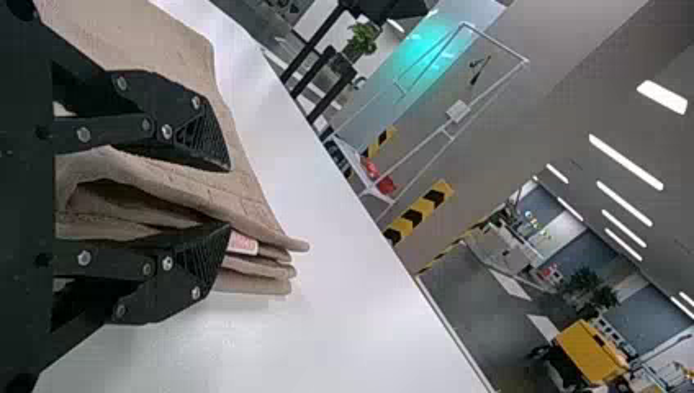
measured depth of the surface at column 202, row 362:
0.18 metres
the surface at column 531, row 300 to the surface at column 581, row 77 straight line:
6.55 metres
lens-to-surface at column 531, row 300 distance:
7.39 metres
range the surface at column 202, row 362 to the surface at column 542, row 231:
12.88 metres
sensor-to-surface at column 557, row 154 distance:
2.59 metres
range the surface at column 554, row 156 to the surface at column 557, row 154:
0.03 metres
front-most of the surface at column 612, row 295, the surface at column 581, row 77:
the surface at column 581, row 77
